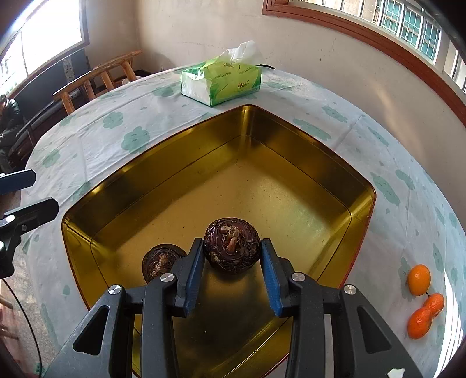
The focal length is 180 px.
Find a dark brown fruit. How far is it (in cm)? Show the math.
Pixel: (232, 242)
Endpoints: (232, 217), (232, 273)
Size in the image = 273 - 217 = 56 px
True size ≈ 3.6 cm
Depth = focal length × true size / size in the image = 180 × 3.6 / 56 = 11.6 cm
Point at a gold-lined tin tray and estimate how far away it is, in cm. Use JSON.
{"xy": [243, 163], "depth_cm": 20.0}
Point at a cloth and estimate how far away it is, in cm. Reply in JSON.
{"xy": [128, 112], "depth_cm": 26.5}
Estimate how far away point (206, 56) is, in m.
0.914
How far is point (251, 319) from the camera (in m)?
0.116
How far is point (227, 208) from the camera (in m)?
0.169
